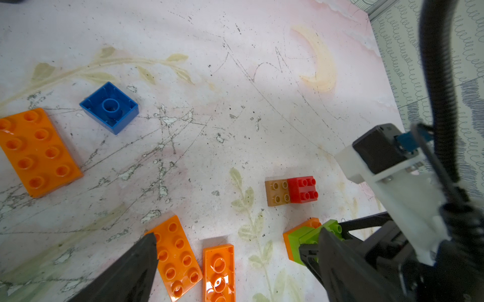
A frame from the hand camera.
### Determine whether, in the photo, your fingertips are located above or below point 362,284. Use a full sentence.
The fingertips appear above point 362,284 in the photo.

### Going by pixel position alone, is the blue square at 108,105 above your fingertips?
Yes.

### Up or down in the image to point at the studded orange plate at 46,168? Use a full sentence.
Seen from the hand camera, aiming at the studded orange plate at 46,168 calls for a shift up.

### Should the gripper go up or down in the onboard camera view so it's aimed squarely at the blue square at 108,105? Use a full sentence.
To point right at the blue square at 108,105, the image-frame shift for the gripper is up.

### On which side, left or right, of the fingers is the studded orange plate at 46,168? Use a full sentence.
From the hand's current position, the studded orange plate at 46,168 is to the left.

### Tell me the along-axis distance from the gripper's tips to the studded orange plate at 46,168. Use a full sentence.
Depth-wise, along the approach, the studded orange plate at 46,168 lies in front of the fingers by 50 millimeters.

